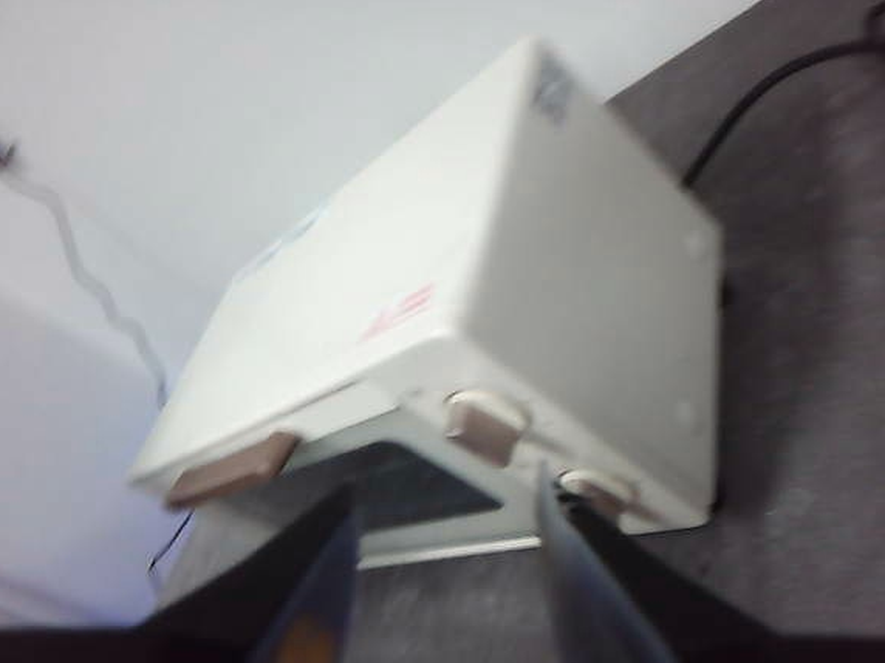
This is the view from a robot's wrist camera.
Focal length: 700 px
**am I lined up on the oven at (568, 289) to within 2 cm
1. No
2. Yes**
1

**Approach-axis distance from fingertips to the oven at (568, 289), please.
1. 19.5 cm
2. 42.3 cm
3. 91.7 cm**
1

